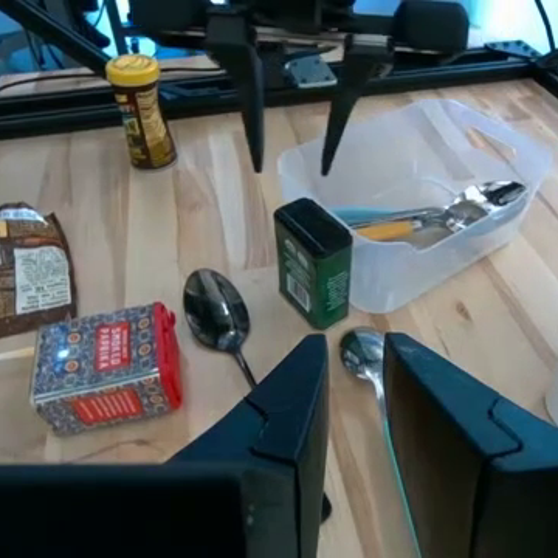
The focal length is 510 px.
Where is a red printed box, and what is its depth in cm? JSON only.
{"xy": [107, 382], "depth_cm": 29.9}
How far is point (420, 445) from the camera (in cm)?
8.1
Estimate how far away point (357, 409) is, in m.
0.336
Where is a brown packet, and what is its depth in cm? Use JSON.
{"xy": [25, 301], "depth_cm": 39.4}
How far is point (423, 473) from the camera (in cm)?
8.0
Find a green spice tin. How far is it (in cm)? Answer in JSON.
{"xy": [313, 239], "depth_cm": 33.3}
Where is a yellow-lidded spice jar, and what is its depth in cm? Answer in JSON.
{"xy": [130, 70], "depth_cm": 47.0}
